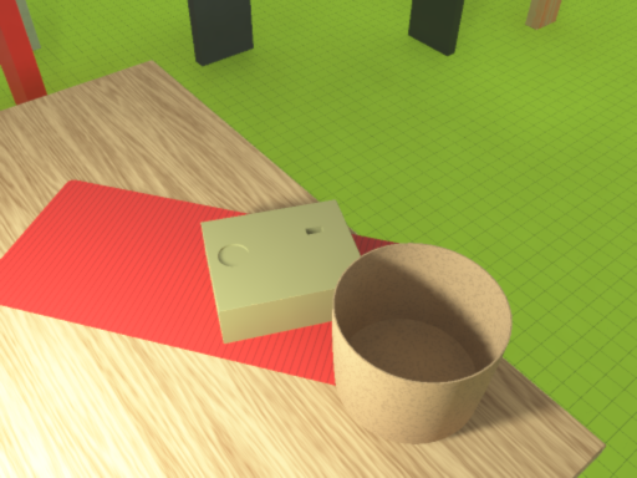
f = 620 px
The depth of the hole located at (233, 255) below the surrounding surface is 3 mm.
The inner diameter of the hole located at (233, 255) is 43 mm.
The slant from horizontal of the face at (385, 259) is 89 deg.
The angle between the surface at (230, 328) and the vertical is 0 deg.
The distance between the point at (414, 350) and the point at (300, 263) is 194 mm.
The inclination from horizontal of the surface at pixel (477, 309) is 87 deg.
